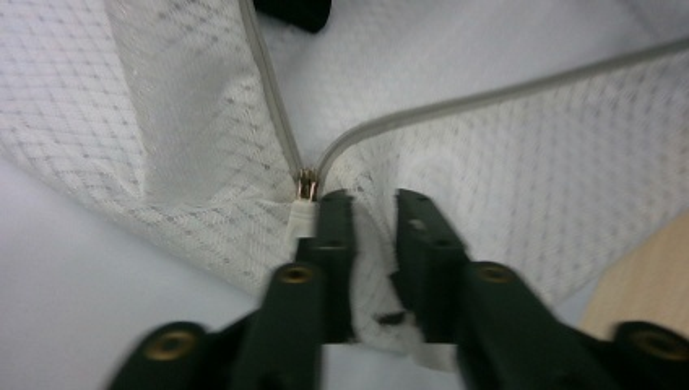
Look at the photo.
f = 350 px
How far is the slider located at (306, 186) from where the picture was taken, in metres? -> 0.115 m
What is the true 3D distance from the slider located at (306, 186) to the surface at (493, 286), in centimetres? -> 6.7 cm
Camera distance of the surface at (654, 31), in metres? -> 0.172 m
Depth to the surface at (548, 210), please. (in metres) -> 0.121 m
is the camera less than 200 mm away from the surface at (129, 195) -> yes
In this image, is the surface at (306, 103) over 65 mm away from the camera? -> yes
